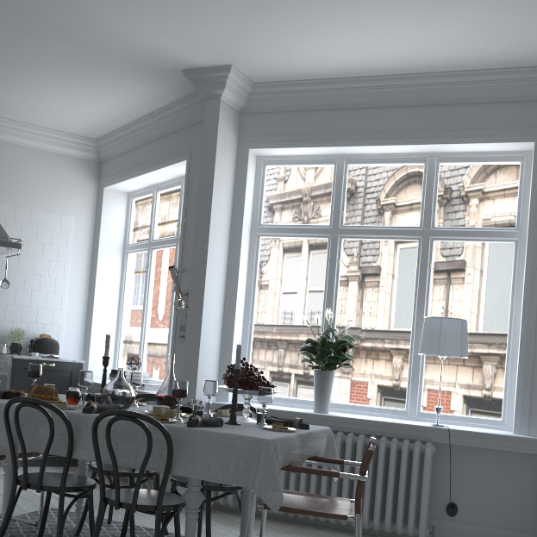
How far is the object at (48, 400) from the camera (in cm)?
457.7
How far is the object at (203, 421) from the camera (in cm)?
385.2
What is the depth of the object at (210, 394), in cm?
446.7
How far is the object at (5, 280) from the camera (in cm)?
761.3
